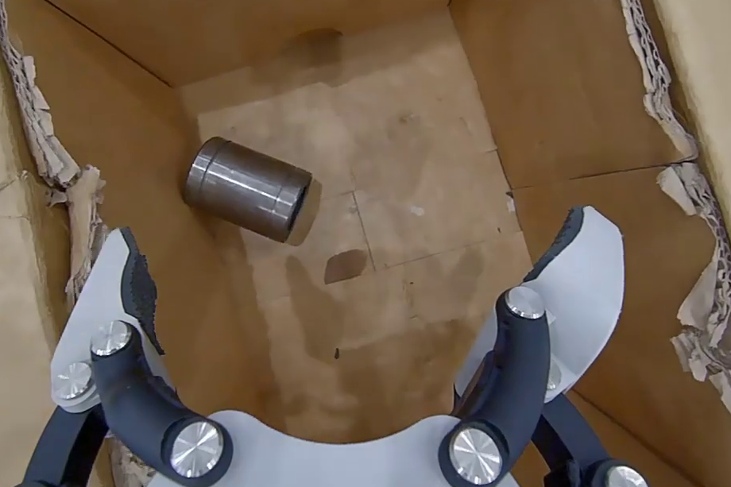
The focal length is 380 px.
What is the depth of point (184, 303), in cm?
21.4
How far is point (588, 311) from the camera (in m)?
0.077
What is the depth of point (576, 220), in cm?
8.9
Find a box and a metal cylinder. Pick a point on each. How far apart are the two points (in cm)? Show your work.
Box: at (489, 10), depth ≈ 22.6 cm
Metal cylinder: at (253, 191), depth ≈ 23.9 cm
Offset across the image ≈ 18.2 cm
Depth offset = 23.9 - 22.6 = 1.3 cm
Distance = √(offset across the image² + depth offset²) = √(18.2² + 1.3²) = 18.2 cm
